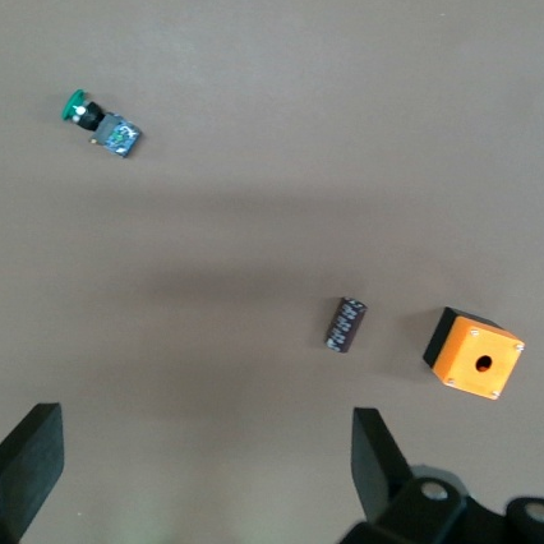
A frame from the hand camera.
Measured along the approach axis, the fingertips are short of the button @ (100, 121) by 37.4 cm.
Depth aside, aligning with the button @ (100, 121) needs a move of 13.7 cm to the left and 14.1 cm up.
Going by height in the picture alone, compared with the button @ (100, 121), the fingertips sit lower.
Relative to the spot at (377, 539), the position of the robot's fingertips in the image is higher.
